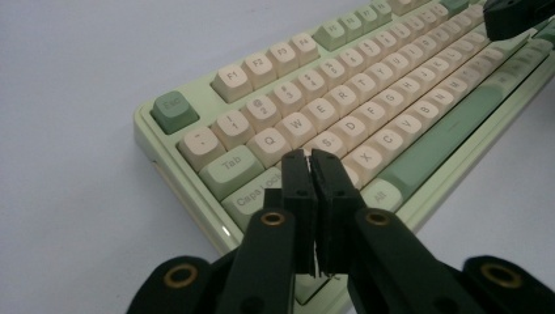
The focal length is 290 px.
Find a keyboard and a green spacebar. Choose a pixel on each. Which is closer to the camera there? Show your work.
Keyboard: pixel (390, 88), depth ~ 18.0 cm
Green spacebar: pixel (412, 166), depth ~ 14.7 cm
Compare the depths: 14.7 < 18.0
Answer: green spacebar
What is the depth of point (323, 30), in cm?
19.7
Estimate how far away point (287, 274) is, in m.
0.054
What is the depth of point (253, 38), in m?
0.250
